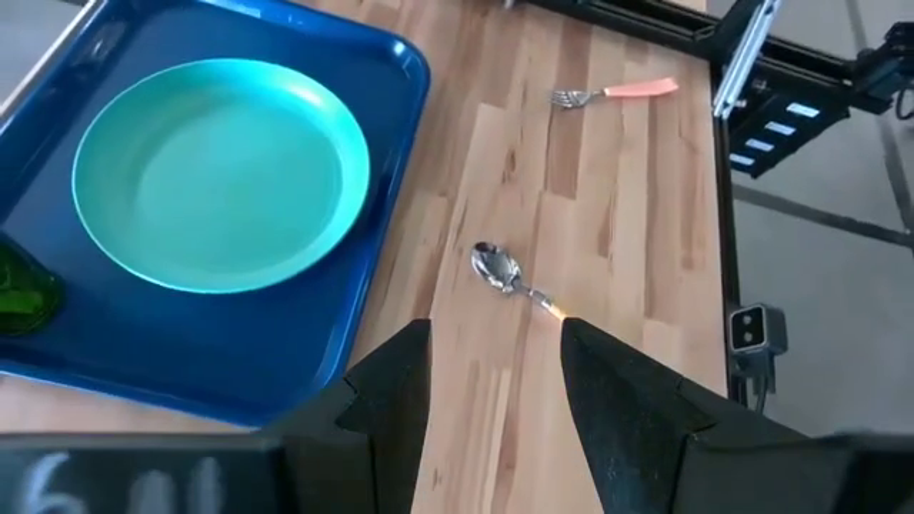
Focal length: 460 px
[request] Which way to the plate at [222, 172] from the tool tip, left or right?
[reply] Left.
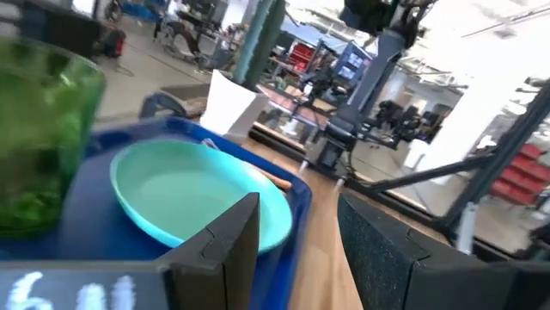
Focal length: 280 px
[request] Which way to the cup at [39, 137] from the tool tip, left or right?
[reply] Left.
